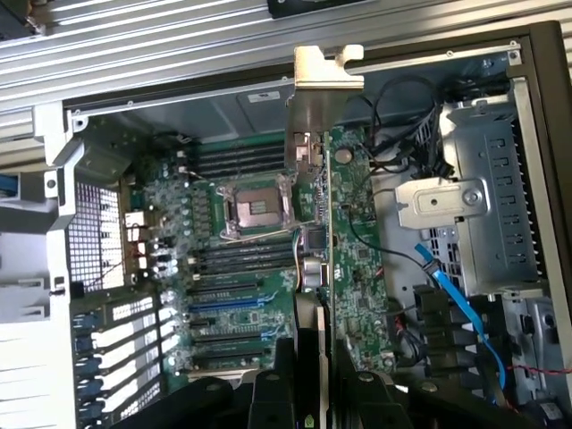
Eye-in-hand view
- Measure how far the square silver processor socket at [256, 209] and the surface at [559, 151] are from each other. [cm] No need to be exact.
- 31 cm
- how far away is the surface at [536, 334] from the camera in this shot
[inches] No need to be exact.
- 12 in
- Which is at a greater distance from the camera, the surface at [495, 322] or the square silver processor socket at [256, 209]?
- the square silver processor socket at [256, 209]
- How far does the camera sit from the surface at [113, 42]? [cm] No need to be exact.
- 50 cm
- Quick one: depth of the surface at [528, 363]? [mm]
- 315 mm
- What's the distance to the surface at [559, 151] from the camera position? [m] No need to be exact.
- 0.27 m
